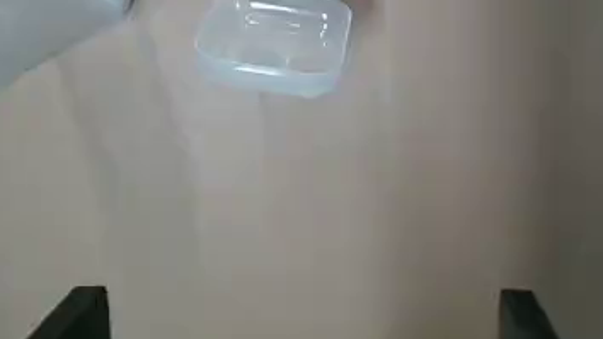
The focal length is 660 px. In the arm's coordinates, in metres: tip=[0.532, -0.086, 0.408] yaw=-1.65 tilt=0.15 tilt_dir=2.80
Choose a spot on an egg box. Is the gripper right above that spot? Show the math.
Egg box: pixel (275, 33)
Going straight down, the gripper lands at: (360, 14)
Error right in the picture: about -0.060 m
Error up in the picture: about -0.001 m
Picture right, in the arm's axes = (cos(yaw), sin(yaw)) = (cos(-1.65), sin(-1.65)) = (-0.079, -0.997)
Picture up, in the arm's axes = (-sin(yaw), cos(yaw)) = (0.997, -0.079)
Move = error right * picture right + error up * picture up = -0.060 * (-0.079, -0.997) + (-0.001) * (0.997, -0.079) = (0.004, 0.060) m
Goal = tip + move = (0.532, -0.086) + (0.004, 0.060) = (0.536, -0.026) m
Distance to move = sqrt(0.004^2 + 0.060^2) = 0.060 m
Lined up (within 0.02 m)? 0.060 >= 0.02, so no
